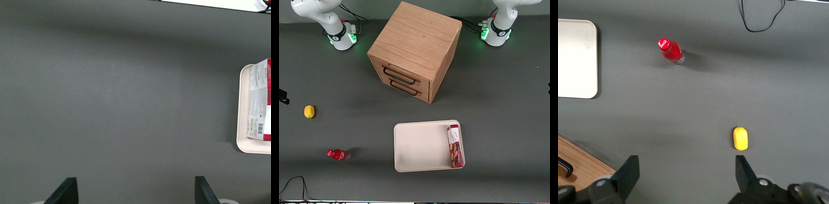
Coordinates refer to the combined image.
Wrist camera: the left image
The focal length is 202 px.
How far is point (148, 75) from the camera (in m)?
0.616
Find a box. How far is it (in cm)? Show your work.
Position in the image: (264, 100)
Endpoints: (262, 140), (266, 59)
Span in the image = √((266 - 262)² + (140 - 59)²) = 81 px
Actual span ≈ 20.9 cm
Distance from the camera = focal length × actual span / span in the image = 202 × 20.9 / 81 = 52.1 cm
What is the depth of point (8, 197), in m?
0.622
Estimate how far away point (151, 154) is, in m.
0.615
